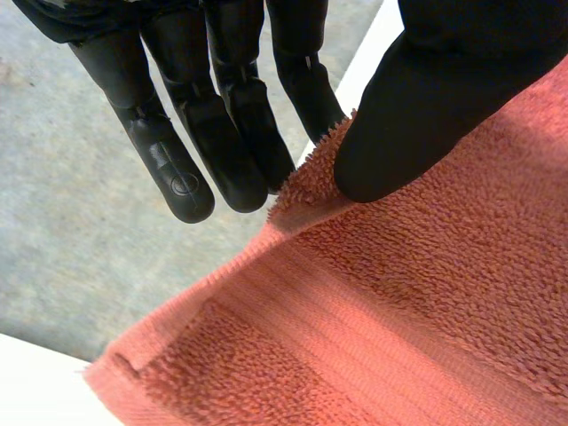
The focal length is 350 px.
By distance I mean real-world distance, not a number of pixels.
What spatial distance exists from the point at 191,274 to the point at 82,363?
194mm

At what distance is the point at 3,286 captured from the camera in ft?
1.559

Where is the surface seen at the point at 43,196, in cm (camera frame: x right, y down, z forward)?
(-33.3, -2.7, 47.6)

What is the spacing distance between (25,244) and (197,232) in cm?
23.2

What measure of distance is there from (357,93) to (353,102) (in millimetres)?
15

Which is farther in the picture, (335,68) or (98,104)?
(335,68)

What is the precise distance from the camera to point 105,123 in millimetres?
487

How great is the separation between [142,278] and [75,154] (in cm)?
20.0

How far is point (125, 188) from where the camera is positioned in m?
0.504

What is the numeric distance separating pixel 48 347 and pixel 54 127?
12.32 inches

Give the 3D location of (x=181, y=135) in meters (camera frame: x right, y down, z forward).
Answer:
(-0.154, -0.121, 0.519)

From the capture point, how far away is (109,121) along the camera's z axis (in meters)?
0.488

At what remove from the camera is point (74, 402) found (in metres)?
0.443

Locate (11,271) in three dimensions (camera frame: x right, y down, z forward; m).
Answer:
(-0.377, 0.076, 0.476)

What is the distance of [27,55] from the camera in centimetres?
45.3

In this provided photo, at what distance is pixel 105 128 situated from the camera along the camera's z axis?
0.487 m

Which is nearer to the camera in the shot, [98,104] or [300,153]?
[98,104]

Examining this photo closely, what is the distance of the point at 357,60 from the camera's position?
55.0 cm

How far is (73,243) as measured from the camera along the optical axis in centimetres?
49.4

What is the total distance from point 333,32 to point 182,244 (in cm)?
41.7
